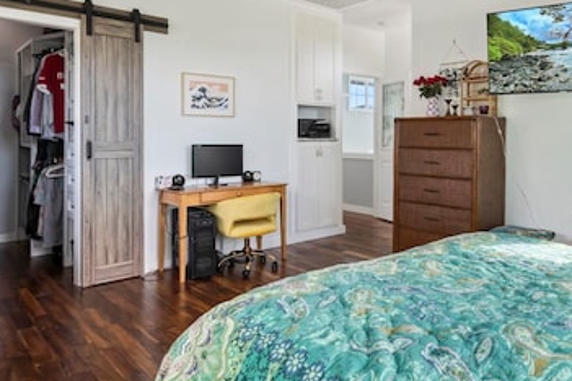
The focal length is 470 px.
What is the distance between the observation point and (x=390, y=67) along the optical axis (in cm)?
658

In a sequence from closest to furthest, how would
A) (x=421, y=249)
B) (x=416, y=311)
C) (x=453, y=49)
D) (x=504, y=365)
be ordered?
(x=504, y=365), (x=416, y=311), (x=421, y=249), (x=453, y=49)

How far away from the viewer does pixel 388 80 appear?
21.8ft

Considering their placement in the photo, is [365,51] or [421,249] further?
[365,51]

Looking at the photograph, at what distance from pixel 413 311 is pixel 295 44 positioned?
430cm

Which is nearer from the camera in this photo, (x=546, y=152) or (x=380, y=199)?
(x=546, y=152)

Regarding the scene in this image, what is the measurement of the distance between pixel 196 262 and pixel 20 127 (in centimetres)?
287

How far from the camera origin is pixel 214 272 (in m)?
4.33

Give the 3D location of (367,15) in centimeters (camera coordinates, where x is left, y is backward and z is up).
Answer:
(-102, -552, 217)

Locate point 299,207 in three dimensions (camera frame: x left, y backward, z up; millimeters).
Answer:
(-189, -5417, -182)

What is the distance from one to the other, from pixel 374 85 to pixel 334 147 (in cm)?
188

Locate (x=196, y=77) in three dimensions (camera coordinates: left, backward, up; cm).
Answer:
(81, -458, 109)

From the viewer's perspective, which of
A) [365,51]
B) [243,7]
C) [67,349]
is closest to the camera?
[67,349]

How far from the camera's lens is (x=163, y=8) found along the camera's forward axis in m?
4.34

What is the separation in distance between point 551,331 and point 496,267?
0.64 meters

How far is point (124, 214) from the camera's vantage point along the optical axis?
14.2 feet

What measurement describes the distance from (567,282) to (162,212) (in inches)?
140

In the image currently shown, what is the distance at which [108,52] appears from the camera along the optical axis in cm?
410

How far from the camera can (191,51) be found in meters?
4.54

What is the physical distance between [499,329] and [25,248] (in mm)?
5417

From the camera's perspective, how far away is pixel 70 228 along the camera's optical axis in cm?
462

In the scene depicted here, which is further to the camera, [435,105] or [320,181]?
[320,181]

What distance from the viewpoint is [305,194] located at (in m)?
5.46
